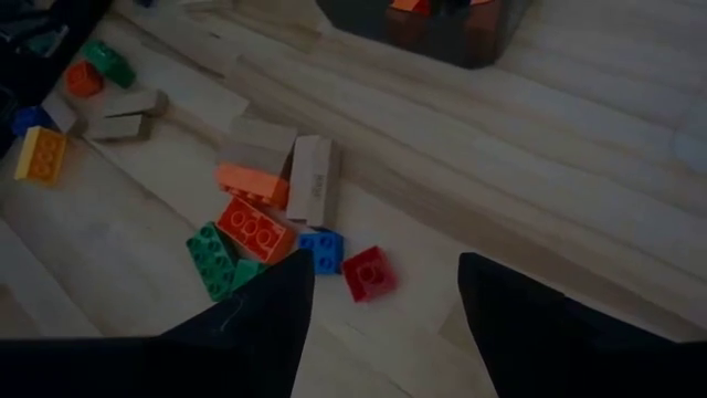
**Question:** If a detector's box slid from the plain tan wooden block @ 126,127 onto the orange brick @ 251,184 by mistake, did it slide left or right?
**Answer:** right

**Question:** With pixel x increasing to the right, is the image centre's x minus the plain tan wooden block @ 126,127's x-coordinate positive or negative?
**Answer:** positive

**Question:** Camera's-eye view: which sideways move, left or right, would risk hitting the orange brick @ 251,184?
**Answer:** left

